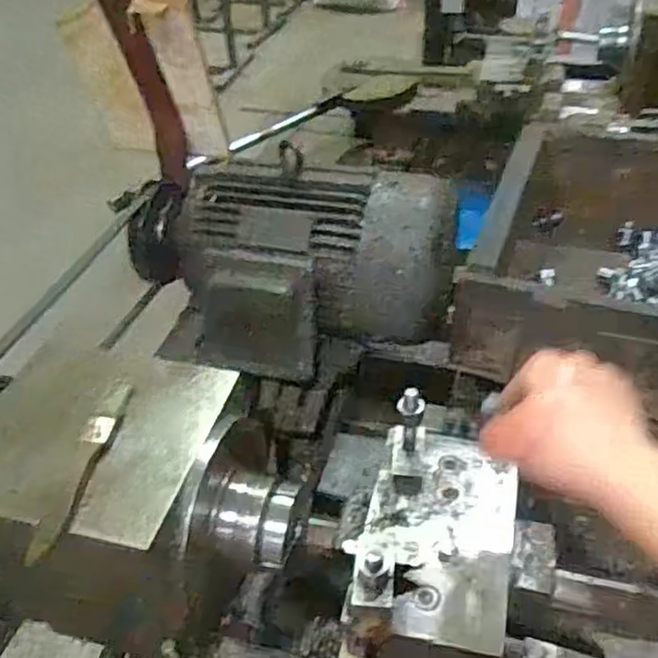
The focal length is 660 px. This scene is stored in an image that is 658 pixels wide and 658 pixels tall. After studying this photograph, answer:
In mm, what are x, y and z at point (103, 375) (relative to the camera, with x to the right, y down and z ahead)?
(-175, 36, 515)

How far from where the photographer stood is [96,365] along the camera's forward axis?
520 mm

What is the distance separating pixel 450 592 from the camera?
47.1 centimetres

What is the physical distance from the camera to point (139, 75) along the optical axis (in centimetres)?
91.5

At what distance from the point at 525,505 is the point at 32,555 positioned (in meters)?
0.401

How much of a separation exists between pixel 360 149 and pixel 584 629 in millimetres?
1092

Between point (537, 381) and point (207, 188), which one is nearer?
point (537, 381)

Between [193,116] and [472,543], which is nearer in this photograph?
[472,543]

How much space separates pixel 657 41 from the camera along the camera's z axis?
1.139m

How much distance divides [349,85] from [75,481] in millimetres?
1069

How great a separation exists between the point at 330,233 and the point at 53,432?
14.06 inches

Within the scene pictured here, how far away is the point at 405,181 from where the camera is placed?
733mm

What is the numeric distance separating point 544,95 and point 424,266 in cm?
64.0

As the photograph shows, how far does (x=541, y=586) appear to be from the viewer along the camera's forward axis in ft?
1.759

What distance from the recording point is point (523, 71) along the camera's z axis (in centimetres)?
117.8

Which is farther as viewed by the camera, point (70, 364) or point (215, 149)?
point (215, 149)

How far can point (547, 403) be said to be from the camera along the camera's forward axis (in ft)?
1.231

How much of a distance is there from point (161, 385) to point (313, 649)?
0.234 meters

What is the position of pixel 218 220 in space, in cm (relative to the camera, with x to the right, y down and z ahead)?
(-12.3, -12.1, 74.3)

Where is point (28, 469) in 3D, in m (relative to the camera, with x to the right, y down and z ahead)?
(-0.211, 0.099, 0.462)

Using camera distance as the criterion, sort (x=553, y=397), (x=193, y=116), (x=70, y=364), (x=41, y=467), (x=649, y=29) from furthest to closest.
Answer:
(x=649, y=29) > (x=193, y=116) > (x=70, y=364) > (x=41, y=467) > (x=553, y=397)

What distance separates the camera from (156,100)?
0.947m

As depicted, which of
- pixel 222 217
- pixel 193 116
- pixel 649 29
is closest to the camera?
pixel 222 217
